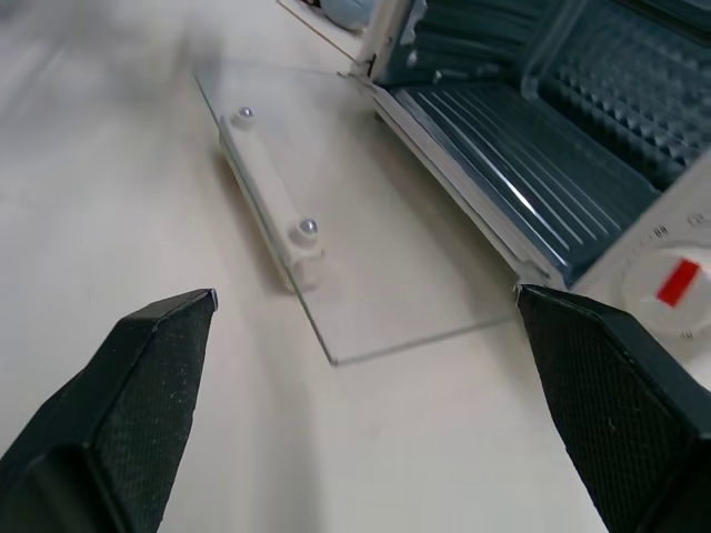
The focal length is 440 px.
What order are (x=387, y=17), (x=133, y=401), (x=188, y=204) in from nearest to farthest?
(x=133, y=401) < (x=188, y=204) < (x=387, y=17)

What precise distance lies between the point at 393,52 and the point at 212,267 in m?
0.246

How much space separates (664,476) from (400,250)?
0.696 ft

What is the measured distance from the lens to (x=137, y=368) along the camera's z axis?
0.065 metres

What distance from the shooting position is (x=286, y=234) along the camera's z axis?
223 millimetres

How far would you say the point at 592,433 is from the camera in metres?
0.073

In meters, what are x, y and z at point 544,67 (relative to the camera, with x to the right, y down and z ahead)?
(0.196, -0.200, 0.437)

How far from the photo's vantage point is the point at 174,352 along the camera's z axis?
0.078 m

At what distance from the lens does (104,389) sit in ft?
0.199

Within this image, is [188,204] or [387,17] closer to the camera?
[188,204]

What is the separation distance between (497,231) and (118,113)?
258mm

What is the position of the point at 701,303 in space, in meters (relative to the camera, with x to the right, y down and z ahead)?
(0.145, 0.016, 0.178)

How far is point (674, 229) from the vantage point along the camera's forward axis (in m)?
0.192

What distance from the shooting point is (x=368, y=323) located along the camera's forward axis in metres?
0.220

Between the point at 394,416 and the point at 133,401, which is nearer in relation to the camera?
the point at 133,401

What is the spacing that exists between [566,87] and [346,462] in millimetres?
422

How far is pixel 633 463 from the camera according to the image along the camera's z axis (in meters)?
0.064

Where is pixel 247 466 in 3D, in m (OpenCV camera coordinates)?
(-0.037, 0.073, 0.157)

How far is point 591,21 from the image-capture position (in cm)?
39.7

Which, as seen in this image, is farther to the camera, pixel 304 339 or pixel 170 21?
pixel 170 21

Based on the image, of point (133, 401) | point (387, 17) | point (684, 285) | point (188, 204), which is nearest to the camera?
point (133, 401)

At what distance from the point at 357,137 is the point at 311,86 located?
0.086 meters

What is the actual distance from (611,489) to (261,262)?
0.611 ft
